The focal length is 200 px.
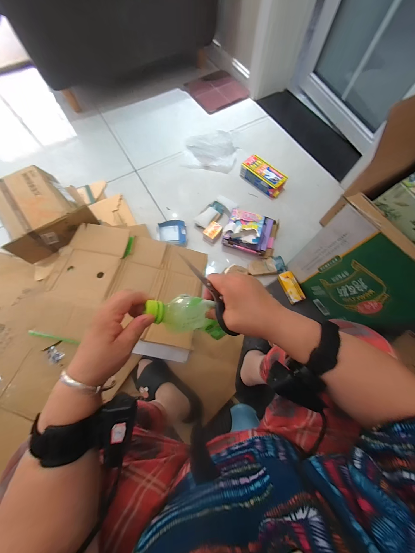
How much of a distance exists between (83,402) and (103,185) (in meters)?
0.96

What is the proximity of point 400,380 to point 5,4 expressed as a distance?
5.138 ft

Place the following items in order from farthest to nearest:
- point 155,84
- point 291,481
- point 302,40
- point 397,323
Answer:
point 155,84 > point 302,40 > point 397,323 > point 291,481

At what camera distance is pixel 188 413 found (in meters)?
0.57

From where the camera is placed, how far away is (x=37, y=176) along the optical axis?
2.404ft

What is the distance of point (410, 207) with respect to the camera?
0.34 metres

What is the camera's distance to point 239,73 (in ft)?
3.58

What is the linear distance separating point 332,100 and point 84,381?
1502mm

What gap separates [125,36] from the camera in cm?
104.2

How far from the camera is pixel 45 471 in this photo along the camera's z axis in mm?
197

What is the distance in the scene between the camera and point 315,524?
16.2 centimetres

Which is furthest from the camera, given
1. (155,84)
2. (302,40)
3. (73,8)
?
(155,84)

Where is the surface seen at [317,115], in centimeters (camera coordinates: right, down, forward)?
(62.1, -90.8, 111.0)

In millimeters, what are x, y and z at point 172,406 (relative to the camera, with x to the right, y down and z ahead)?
(-95, 350, 530)

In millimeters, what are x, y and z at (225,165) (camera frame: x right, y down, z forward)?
(88, -544, 962)

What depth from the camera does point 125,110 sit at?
1.03 m

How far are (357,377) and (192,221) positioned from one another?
2.472ft

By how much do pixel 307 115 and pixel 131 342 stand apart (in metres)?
1.62

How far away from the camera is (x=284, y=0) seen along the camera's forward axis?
2.677 ft

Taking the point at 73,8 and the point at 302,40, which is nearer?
the point at 73,8

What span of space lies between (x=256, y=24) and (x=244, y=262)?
1.10m

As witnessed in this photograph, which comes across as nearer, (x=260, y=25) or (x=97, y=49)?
(x=260, y=25)

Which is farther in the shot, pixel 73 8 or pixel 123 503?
pixel 73 8
